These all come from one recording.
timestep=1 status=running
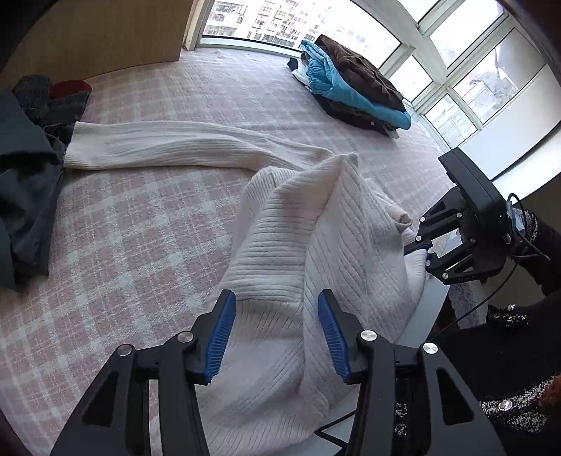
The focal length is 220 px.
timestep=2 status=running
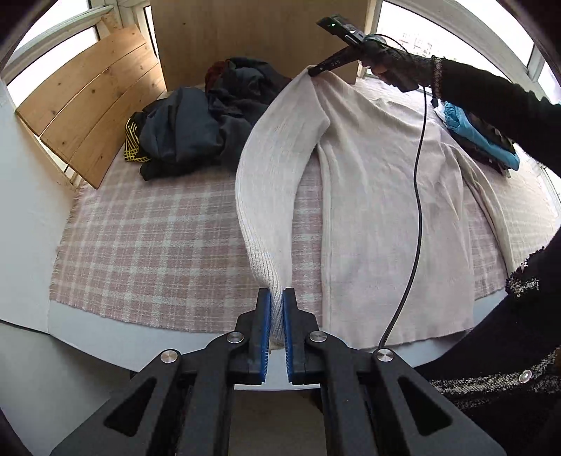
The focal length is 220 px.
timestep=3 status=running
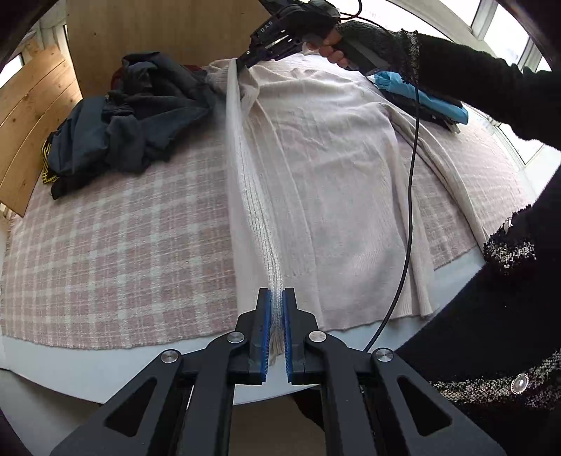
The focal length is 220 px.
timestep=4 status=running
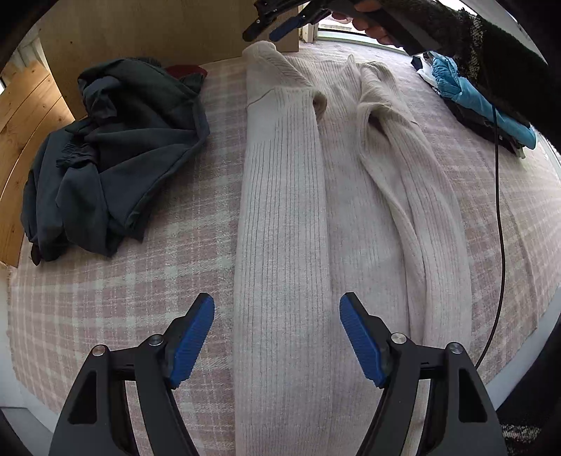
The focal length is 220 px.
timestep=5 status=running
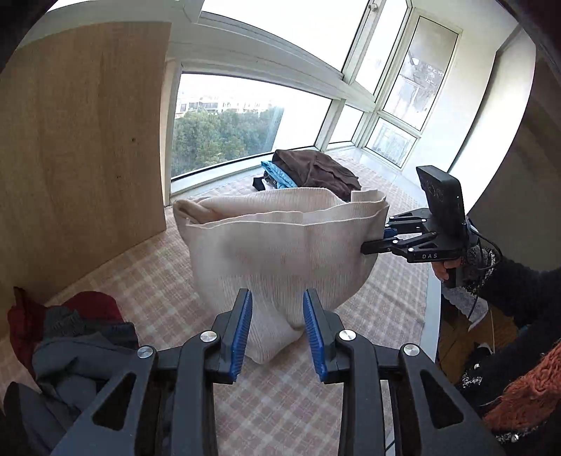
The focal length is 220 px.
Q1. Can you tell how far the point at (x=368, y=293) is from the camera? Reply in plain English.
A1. Along the camera's viewing axis, the point at (x=368, y=293) is 16.0 inches out.

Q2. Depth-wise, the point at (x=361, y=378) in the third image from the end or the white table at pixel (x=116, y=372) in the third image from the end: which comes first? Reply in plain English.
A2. Of the two, the point at (x=361, y=378) in the third image from the end and the white table at pixel (x=116, y=372) in the third image from the end, the one nearest the camera is the point at (x=361, y=378) in the third image from the end.

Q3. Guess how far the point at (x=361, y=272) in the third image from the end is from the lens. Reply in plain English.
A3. The point at (x=361, y=272) in the third image from the end has a depth from the camera of 8.7 inches.

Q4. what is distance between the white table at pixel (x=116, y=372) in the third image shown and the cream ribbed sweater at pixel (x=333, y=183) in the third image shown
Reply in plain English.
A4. Straight-line distance, the white table at pixel (x=116, y=372) in the third image shown to the cream ribbed sweater at pixel (x=333, y=183) in the third image shown: 14.0 inches.

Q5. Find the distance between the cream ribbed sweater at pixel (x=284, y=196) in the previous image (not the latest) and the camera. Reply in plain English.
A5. The cream ribbed sweater at pixel (x=284, y=196) in the previous image (not the latest) lies at roughly 6.3 inches from the camera.

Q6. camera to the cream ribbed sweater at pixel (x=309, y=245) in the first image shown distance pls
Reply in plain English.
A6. From where the picture was taken, the cream ribbed sweater at pixel (x=309, y=245) in the first image shown is about 5.3 inches away.

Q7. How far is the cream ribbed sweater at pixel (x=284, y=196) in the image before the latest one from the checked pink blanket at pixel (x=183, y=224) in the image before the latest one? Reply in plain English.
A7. A straight line from the cream ribbed sweater at pixel (x=284, y=196) in the image before the latest one to the checked pink blanket at pixel (x=183, y=224) in the image before the latest one would be 3.9 inches long.

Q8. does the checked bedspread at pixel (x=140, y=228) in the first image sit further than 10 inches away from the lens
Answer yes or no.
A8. no

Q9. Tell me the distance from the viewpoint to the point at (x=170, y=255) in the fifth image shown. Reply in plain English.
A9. The range from the camera to the point at (x=170, y=255) in the fifth image shown is 12.4 inches.

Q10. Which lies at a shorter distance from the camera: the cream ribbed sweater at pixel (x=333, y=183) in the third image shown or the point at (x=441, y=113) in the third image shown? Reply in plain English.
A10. Comparing the cream ribbed sweater at pixel (x=333, y=183) in the third image shown with the point at (x=441, y=113) in the third image shown, the nearer to the camera is the cream ribbed sweater at pixel (x=333, y=183) in the third image shown.

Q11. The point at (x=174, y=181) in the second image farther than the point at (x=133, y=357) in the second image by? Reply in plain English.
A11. The extra depth of the point at (x=174, y=181) in the second image over the point at (x=133, y=357) in the second image is 4.2 inches.

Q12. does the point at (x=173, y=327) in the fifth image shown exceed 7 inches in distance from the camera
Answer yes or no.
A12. yes

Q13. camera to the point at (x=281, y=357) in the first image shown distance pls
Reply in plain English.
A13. The distance between the lens and the point at (x=281, y=357) in the first image shown is 4.8 inches.

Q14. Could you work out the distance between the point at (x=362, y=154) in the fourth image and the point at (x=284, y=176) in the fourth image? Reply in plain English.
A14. The segment joining the point at (x=362, y=154) in the fourth image and the point at (x=284, y=176) in the fourth image has a length of 3.3 inches.

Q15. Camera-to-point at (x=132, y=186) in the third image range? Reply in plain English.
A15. The camera is separated from the point at (x=132, y=186) in the third image by 10.0 inches.

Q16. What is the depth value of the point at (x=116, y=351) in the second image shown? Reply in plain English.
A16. The point at (x=116, y=351) in the second image shown sits 7.9 inches from the camera.

